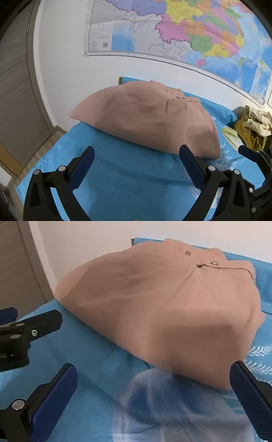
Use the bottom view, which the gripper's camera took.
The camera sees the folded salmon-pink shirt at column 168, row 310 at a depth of 23 cm.
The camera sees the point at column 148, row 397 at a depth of 19 cm.
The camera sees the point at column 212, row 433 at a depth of 15 cm.
